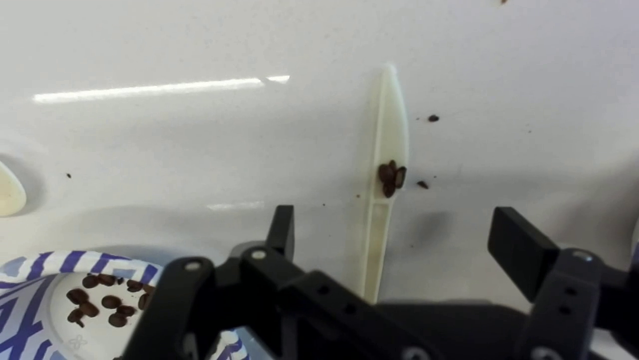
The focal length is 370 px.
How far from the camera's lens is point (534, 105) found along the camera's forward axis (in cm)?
16.9

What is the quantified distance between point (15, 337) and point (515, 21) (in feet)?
0.968

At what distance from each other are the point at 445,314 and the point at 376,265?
11.7cm

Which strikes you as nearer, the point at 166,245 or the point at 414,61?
the point at 414,61

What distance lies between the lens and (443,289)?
216mm

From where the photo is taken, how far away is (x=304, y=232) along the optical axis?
0.650 ft

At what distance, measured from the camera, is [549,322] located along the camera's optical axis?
3.08 inches

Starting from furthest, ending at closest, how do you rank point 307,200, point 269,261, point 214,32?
point 307,200 > point 214,32 > point 269,261

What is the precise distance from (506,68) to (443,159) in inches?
1.90

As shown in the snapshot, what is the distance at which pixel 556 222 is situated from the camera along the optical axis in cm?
19.6

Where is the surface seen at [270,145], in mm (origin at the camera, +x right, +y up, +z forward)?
(-25, 17, 177)

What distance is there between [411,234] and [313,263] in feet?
0.185

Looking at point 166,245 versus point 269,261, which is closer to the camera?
point 269,261

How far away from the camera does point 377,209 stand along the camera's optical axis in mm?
192

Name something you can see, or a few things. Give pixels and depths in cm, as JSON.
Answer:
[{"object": "counter", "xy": [224, 145], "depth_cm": 17.7}, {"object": "plastic knife", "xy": [377, 222], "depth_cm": 19.6}]

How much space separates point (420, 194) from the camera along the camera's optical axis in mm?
189

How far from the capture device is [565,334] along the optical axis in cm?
7.5

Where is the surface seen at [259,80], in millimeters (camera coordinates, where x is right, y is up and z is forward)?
(-28, 45, 164)
